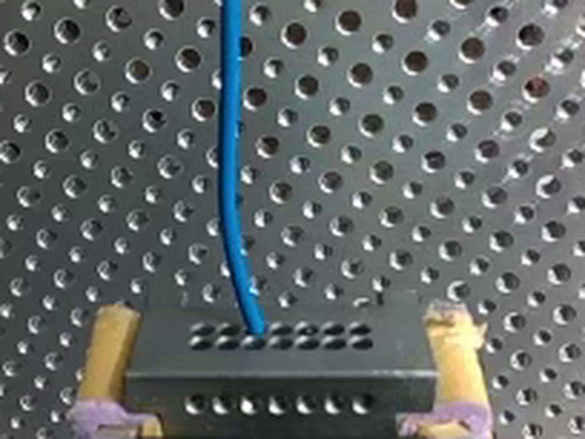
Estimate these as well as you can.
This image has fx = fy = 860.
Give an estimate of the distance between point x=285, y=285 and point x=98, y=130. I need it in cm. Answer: 9.9
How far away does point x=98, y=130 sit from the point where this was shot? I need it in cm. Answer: 33.2
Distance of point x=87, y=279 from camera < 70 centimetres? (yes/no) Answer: yes
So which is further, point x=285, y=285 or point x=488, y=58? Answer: point x=285, y=285
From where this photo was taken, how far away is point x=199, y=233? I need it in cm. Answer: 35.0
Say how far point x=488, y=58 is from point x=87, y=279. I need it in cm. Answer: 18.5
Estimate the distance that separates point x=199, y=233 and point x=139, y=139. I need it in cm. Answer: 4.6
